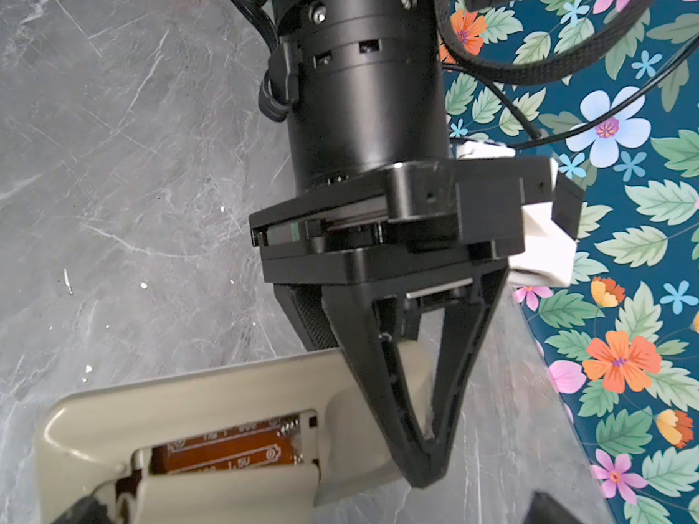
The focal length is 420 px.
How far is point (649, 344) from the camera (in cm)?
49.6
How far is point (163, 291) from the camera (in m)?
0.335
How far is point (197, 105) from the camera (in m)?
0.431
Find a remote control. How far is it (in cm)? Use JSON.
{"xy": [205, 396], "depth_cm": 12.3}
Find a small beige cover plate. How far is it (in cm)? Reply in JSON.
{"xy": [225, 523], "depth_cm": 12.2}
